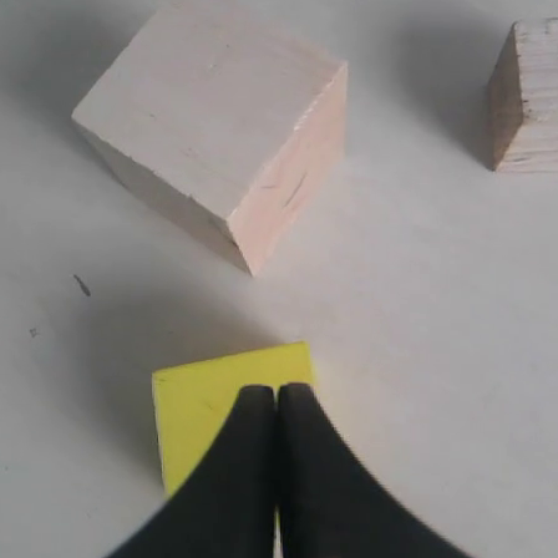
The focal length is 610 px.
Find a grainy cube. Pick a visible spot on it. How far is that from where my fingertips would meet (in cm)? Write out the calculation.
Where the fingertips would meet: pixel (275, 432), depth ~ 12.0 cm
Grainy cube: pixel (216, 116), depth ~ 23.7 cm
Ahead = object depth - fingertip depth = 23.7 - 12.0 = 11.7 cm
Right of the fingertips ~ -2.2 cm
Down from the fingertips ~ -8.9 cm
Distance = sqrt(ahead**2 + right**2 + down**2) = sqrt(11.7**2 + (-2.2)**2 + (-8.9)**2) = 14.9 cm
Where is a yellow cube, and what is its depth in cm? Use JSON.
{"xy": [197, 392], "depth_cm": 22.5}
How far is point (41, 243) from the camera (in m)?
0.318
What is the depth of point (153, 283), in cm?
30.5
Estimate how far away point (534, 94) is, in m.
0.259
